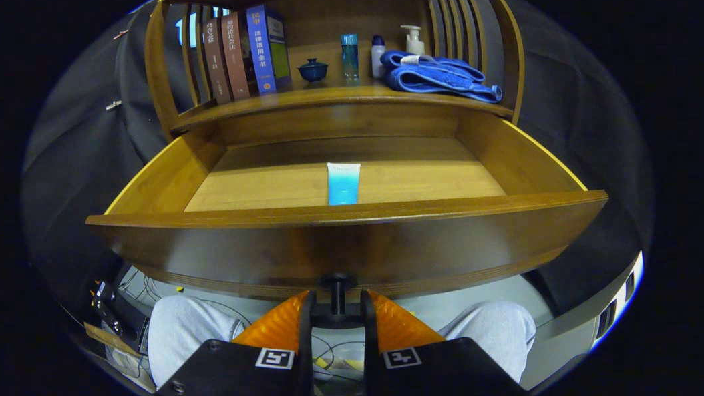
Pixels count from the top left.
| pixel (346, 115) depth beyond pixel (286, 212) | 0.268 meters. |
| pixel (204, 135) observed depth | 0.319 meters. |
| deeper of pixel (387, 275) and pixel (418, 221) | Pixel (387, 275). |
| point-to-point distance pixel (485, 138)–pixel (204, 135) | 0.489 meters. |
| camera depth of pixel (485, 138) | 0.301 meters. |
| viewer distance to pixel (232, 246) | 0.112 meters. |
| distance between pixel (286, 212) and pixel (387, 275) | 0.082 meters. |
